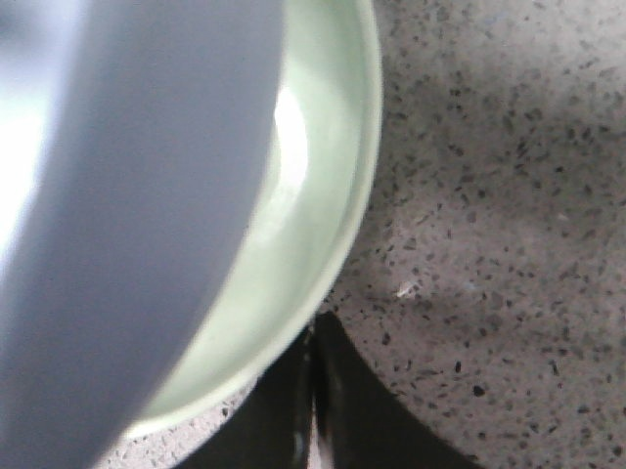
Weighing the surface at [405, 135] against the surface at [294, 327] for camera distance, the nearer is the surface at [294, 327].
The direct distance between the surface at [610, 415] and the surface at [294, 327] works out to nine centimetres.
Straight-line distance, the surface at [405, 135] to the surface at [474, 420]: eight centimetres.
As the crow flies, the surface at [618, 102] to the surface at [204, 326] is thirteen centimetres.
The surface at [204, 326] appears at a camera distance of fourteen centimetres.
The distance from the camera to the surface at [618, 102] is twelve centimetres.
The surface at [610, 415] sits twelve centimetres from the camera.
